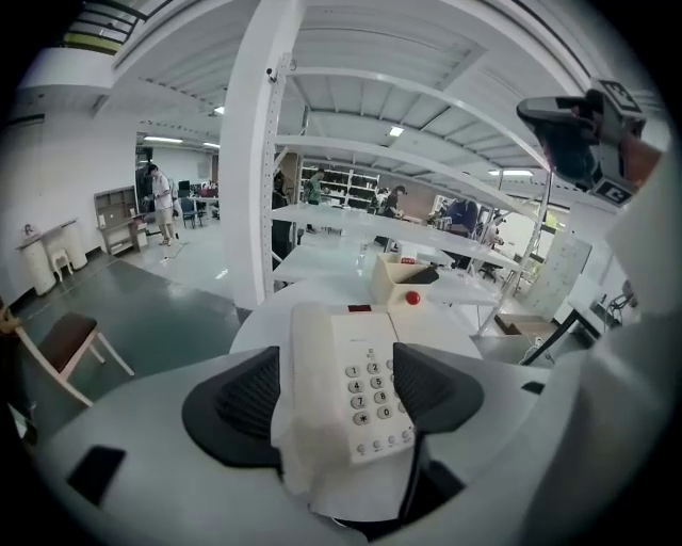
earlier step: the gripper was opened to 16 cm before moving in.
### how far is the surface at (287, 212) from the keypad located at (379, 399) in real life
Reply in plain English.
About 99.5 centimetres.

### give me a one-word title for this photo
Telephone

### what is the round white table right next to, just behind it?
It's next to a white metal shelving rack.

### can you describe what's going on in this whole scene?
A gripper with two black fingers is positioned around a white push-button telephone on a white surface. Behind it there's a tall white shelving rack in a large, bright indoor workspace. Several people are standing or working in the background, and a wooden chair with a dark seat is off to the left.

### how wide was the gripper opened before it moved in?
It was opened to 16 cm.

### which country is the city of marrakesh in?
Morocco

